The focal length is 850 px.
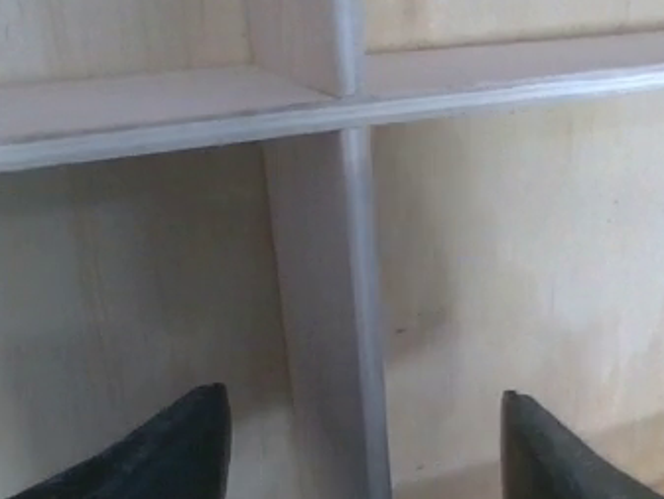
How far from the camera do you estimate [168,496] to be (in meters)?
0.110

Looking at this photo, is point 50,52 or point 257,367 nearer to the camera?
point 50,52

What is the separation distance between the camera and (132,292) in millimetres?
151

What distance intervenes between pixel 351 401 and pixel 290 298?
0.031m

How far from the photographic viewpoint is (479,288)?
0.175 meters

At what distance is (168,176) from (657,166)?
4.02 inches

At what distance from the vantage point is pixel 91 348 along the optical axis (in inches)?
5.97

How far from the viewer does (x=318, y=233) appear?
12.6cm

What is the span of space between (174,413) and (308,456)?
1.66 inches

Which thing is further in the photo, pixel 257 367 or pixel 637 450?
pixel 637 450

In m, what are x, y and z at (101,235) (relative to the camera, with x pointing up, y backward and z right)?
(0.002, -0.147, -0.038)

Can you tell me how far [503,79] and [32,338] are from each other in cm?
8.9

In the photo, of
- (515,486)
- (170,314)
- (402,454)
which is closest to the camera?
(515,486)

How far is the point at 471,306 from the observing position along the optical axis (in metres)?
0.176

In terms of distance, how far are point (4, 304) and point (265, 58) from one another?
0.059m

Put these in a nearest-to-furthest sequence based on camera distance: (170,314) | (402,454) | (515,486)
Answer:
(515,486) → (170,314) → (402,454)

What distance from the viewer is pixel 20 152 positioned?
0.101 m

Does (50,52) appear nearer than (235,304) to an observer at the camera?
Yes

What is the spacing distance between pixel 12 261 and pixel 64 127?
0.046 m

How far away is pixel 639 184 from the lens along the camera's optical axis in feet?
0.587

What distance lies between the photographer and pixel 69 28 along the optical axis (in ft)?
0.450

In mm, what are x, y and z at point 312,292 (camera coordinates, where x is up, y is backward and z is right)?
(-7, -135, -3)

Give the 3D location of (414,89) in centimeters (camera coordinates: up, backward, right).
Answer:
(2.1, -11.4, 1.1)
